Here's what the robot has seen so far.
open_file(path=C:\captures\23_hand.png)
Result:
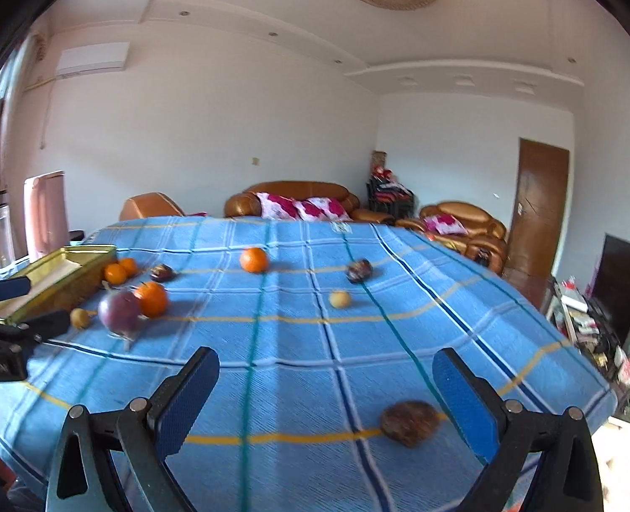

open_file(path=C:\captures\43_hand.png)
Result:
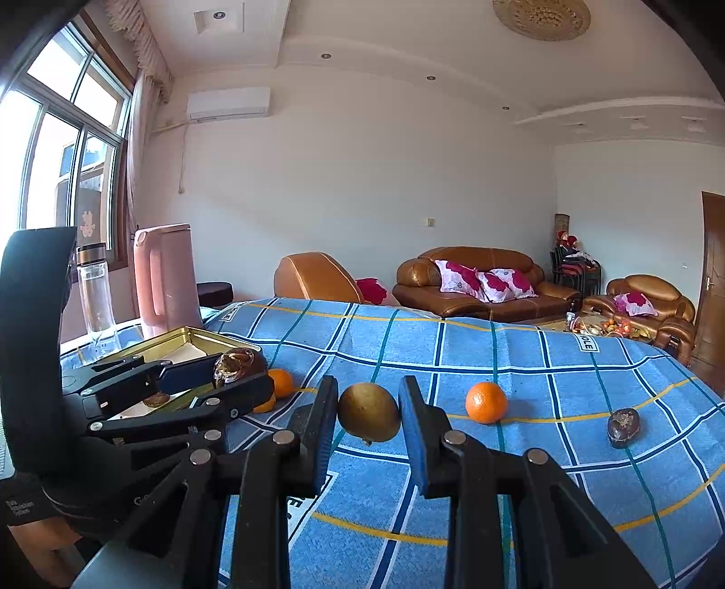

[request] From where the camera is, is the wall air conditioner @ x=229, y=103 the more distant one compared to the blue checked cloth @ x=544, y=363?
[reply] yes
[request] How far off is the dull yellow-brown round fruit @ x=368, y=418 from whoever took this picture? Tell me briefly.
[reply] Looks like 0.4 ft.
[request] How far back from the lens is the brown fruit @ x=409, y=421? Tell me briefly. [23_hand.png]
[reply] I'd say 0.4 ft.
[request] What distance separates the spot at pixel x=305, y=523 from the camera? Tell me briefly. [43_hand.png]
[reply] Approximately 0.5 ft.
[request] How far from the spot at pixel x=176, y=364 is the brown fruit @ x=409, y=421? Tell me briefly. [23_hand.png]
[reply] About 0.7 ft, straight-line.
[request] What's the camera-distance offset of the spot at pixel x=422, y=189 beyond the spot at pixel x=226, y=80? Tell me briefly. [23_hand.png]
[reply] My estimate is 5.4 ft.
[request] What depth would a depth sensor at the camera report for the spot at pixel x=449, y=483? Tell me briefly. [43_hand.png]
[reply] Roughly 0.2 ft from the viewpoint.
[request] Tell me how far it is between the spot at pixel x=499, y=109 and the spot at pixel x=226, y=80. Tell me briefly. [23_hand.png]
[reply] I'd say 13.0 ft.
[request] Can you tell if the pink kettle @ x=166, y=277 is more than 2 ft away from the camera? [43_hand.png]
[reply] no
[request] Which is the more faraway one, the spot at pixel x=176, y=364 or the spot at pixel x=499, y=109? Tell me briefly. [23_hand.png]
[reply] Probably the spot at pixel x=499, y=109.
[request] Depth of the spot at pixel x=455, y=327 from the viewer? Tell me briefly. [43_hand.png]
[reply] Maybe 1.3 ft.
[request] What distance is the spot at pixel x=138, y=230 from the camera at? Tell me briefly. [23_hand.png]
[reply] Close to 1.6 ft.
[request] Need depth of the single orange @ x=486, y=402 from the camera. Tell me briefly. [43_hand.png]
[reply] Close to 0.8 ft.
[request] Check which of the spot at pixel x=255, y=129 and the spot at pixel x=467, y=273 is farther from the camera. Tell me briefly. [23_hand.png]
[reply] The spot at pixel x=255, y=129 is further.
